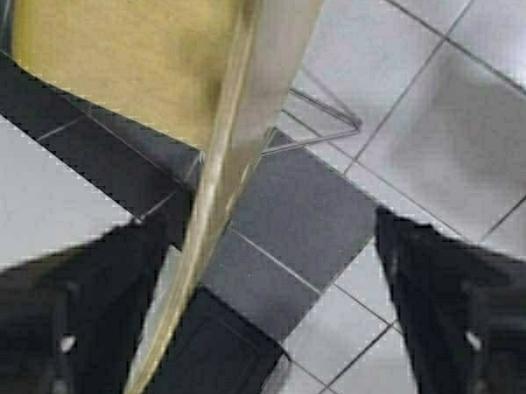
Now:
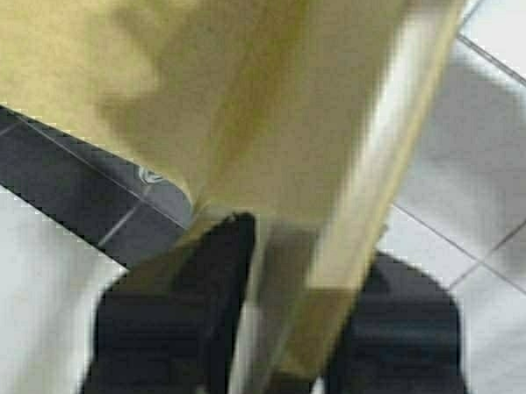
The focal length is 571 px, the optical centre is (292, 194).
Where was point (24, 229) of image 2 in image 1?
[100, 212]
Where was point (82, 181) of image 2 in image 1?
[148, 176]
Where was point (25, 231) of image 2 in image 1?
[101, 213]
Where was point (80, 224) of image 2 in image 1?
[145, 210]
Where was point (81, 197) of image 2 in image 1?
[147, 189]
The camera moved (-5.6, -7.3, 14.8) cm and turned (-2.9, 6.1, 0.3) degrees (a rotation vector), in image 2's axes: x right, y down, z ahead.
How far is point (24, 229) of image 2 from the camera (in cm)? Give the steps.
Match in image 1: (100, 212)
Lens distortion: small
Corrected for the turn = (100, 212) rotated by (2.9, -6.1, -0.3) degrees = (30, 184)
Parallax in y = 184 - 229 = -45 px
Pixels from centre = 184 - 194 = -10 px
Depth = (focal length * move down - pixels from centre * move ahead) / parallax = (571 * (-7.3) - (-10) * 14.8) / (-45) = (-4168.3 - (-148)) / (-45) = -4020.3 / (-45) = 89.3 cm
